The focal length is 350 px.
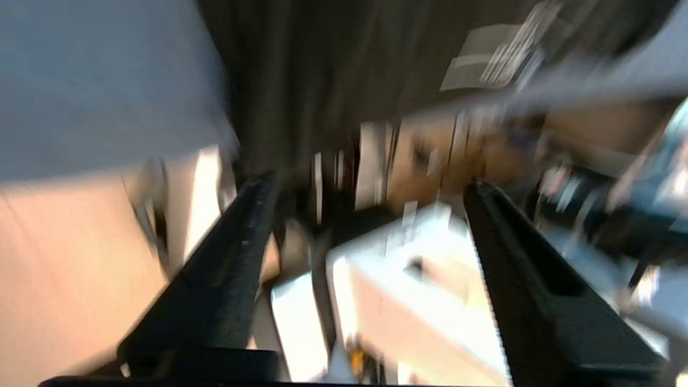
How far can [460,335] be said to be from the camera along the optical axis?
327mm

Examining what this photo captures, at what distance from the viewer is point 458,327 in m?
0.336

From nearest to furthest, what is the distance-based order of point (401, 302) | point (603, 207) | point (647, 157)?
point (401, 302)
point (603, 207)
point (647, 157)

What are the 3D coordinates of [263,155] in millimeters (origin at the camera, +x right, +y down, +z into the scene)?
(-46, -24, 200)

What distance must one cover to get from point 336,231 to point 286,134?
0.273 metres

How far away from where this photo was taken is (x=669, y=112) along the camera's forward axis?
98.8 centimetres

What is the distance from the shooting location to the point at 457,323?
1.115 ft

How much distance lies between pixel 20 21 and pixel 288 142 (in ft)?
0.390

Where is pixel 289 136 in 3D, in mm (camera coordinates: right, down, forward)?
(-31, -35, 200)

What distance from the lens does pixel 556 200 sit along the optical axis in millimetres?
557

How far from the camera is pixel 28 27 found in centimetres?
13.0

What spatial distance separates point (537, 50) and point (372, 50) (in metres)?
0.169

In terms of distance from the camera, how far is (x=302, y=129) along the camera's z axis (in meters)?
0.201

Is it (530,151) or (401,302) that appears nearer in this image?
(401,302)

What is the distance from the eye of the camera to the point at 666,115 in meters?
0.994

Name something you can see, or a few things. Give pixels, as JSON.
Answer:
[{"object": "garment", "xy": [322, 81]}]

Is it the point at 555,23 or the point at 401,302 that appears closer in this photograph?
the point at 555,23

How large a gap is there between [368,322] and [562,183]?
0.410m
